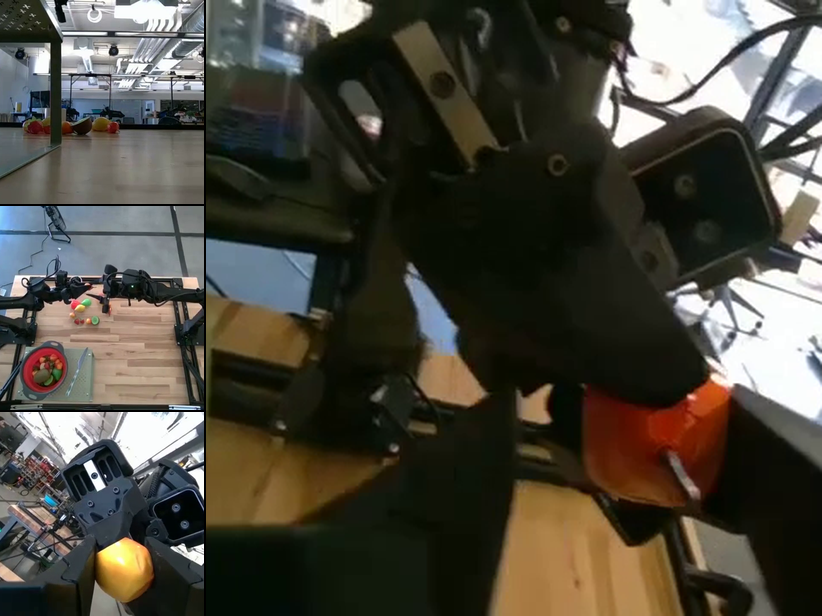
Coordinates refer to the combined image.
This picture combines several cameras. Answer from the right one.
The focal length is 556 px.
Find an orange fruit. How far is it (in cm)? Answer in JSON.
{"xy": [658, 440], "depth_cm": 9.9}
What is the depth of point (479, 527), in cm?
7.5
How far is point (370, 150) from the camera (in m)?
0.14
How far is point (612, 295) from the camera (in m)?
0.10
